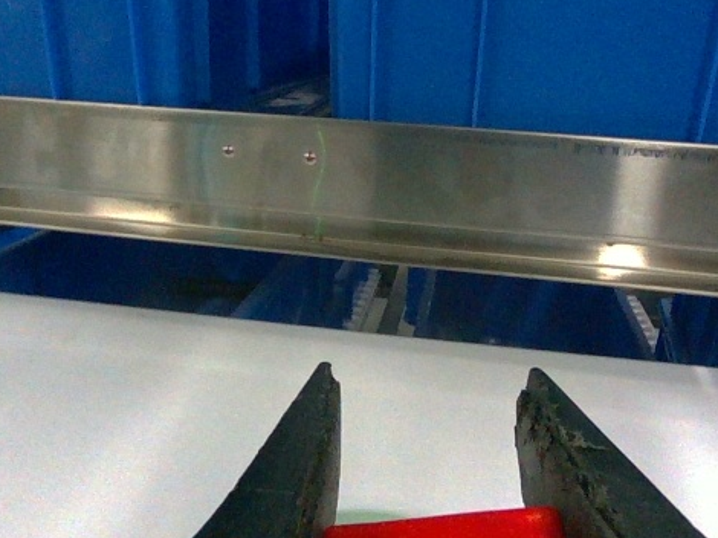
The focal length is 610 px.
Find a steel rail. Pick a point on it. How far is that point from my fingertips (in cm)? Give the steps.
Where the fingertips would meet: at (422, 385), depth ≈ 10.1 cm
Steel rail: at (362, 188), depth ≈ 40.6 cm
Ahead = object depth - fingertip depth = 40.6 - 10.1 = 30.5 cm
Right of the fingertips ≈ -1.3 cm
Down from the fingertips ≈ -6.2 cm
Straight-line distance = sqrt(ahead^2 + right^2 + down^2) = sqrt(30.5^2 + (-1.3)^2 + (-6.2)^2) = 31.2 cm
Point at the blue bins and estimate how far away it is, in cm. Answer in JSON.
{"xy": [591, 5], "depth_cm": 35.1}
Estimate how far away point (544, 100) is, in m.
0.375
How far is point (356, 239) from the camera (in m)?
0.435
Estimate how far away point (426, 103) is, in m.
0.386
